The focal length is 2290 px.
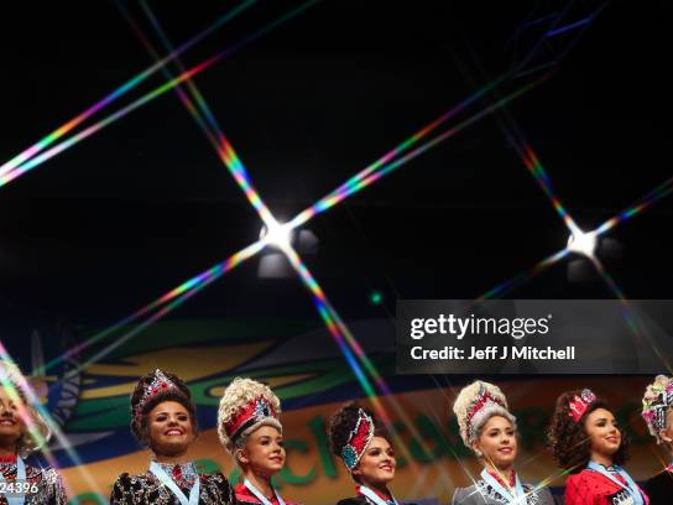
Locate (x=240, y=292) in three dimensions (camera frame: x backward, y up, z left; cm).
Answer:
(-1367, -24, 57)

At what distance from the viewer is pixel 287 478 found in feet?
44.0

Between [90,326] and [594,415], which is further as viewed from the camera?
[90,326]

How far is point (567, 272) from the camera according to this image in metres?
13.7

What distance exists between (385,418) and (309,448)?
48cm

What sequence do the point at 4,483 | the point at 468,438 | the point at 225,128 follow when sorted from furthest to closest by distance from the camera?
the point at 225,128
the point at 468,438
the point at 4,483

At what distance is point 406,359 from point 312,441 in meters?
0.74

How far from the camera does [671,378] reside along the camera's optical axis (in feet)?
41.4

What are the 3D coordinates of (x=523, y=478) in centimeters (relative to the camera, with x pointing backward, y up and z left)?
(-1331, -131, -109)

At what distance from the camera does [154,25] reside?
442 inches

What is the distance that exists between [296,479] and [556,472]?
152 cm

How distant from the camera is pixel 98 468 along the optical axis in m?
13.3

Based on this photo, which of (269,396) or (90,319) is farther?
(90,319)

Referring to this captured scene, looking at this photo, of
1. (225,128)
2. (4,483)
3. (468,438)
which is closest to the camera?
(4,483)

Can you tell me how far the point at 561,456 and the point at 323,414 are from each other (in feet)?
9.37

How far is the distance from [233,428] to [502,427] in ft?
4.95

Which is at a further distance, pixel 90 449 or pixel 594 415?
pixel 90 449

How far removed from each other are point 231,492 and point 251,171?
4.00 meters

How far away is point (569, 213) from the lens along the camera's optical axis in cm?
1351

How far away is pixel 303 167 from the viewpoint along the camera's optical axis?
43.1 feet

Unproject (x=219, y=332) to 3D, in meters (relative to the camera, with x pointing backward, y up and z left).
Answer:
(-13.61, -0.48, 0.70)

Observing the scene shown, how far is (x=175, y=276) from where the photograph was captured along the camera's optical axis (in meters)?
13.6

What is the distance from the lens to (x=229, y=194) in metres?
13.4
